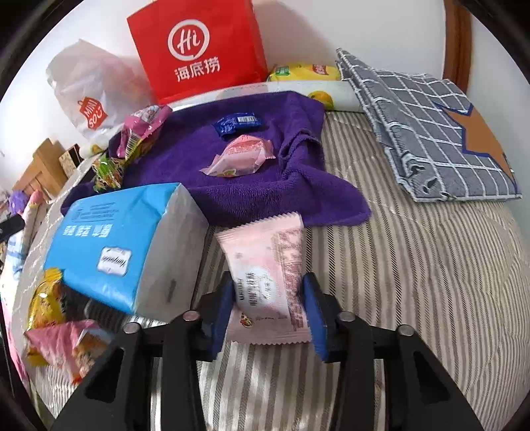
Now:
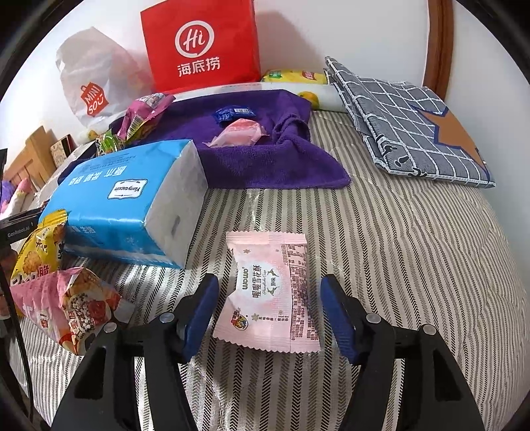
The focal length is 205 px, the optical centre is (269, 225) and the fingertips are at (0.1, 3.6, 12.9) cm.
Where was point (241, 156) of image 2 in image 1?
[240, 198]
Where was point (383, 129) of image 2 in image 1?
[408, 142]
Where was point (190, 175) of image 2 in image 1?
[183, 227]
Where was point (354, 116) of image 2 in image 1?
[374, 121]
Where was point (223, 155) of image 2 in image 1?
[219, 197]
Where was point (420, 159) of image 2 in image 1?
[449, 179]
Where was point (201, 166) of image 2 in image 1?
[197, 207]
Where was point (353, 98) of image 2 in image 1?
[372, 101]
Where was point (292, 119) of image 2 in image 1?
[301, 137]
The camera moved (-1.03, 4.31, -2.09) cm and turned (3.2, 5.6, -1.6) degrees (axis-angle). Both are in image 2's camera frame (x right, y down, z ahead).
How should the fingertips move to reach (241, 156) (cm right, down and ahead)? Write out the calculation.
Same point in image 1: (240, 198)
Lens distortion: small
With the camera's turn undone = (240, 198) rotated by (-3.2, -5.6, 1.6) degrees = (220, 208)
Disparity in y = 208 - 156 = 52 px
Pixels from centre = 208 - 225 = -17 px
Depth = (focal length · move down - pixels from centre · move ahead) / disparity = (205 · 4.31 - (-17) · (-2.09)) / 52 = (883.55 - 35.53) / 52 = 848.02 / 52 = 16.3 cm
Right of the camera ≈ -2.3 cm
Down from the camera ≈ -5.8 cm
From the fingertips = (right, down, depth) - fingertips = (-2.3, -5.8, 16.3) - (0.1, 3.6, 12.9) = (-2.4, -9.4, 3.4) cm
Between the fingers? no
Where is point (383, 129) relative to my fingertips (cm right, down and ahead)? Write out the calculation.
Same point in image 1: (408, 142)
Lens distortion: too large to triangulate
Depth by eye ≈ 18.9 cm
Right of the camera ≈ 13.1 cm
Down from the camera ≈ -11.1 cm
From the fingertips = (right, down, depth) - fingertips = (13.1, -11.1, 18.9) - (0.1, 3.6, 12.9) = (13.0, -14.7, 6.0) cm
Between the fingers? no
